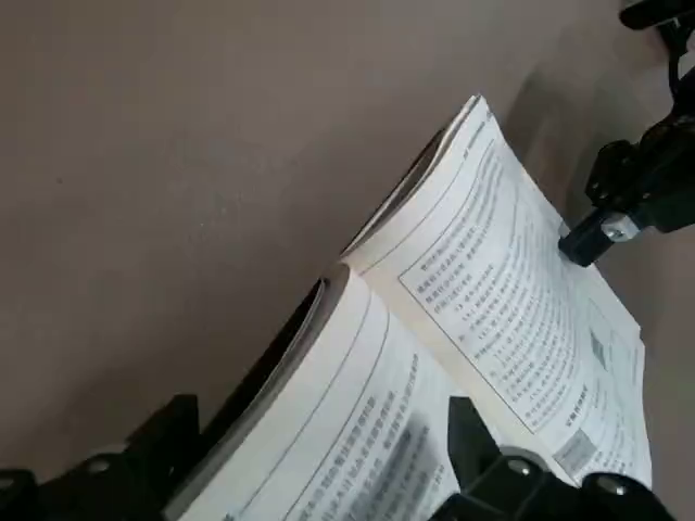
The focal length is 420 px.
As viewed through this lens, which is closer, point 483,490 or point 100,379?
point 483,490

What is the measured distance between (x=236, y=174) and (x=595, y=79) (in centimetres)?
38.0

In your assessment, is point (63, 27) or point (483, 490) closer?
point (483, 490)

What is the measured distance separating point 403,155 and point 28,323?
0.608 ft

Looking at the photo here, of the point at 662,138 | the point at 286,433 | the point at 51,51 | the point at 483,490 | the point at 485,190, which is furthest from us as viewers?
the point at 662,138

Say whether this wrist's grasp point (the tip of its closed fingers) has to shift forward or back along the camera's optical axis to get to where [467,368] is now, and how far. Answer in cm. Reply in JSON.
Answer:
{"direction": "forward", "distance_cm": 4.9}

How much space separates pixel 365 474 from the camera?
0.141 m

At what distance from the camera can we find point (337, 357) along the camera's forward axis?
0.143 metres

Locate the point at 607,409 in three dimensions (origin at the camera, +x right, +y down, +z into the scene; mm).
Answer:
(152, 84, 245)

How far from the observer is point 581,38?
1.300 ft

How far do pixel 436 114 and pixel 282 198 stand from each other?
0.124 metres

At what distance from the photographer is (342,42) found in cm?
22.7

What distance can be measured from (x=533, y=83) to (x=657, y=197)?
0.134 metres

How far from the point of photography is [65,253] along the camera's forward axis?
140mm

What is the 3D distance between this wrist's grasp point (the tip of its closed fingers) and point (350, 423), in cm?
1.8

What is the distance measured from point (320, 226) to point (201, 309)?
67mm

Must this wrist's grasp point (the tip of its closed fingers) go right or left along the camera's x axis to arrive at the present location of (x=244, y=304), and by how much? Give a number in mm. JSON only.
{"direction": "left", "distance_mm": 34}

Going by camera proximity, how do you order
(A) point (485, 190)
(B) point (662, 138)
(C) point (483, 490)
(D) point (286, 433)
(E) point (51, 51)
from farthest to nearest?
(B) point (662, 138) → (A) point (485, 190) → (E) point (51, 51) → (D) point (286, 433) → (C) point (483, 490)

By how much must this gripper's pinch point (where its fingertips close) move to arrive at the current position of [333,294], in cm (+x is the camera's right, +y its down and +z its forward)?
(0.2, -4.0, 0.4)

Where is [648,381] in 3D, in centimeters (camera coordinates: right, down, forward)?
(24.1, 9.3, 33.5)

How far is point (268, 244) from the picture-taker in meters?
0.181

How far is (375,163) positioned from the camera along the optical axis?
0.222 metres

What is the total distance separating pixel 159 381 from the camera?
0.148 metres

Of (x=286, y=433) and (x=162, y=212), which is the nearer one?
(x=286, y=433)

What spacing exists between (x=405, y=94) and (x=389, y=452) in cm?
19.3

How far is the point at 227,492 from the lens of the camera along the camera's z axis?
0.115 meters

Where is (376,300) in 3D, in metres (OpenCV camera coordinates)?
(0.011, 0.014, 0.173)
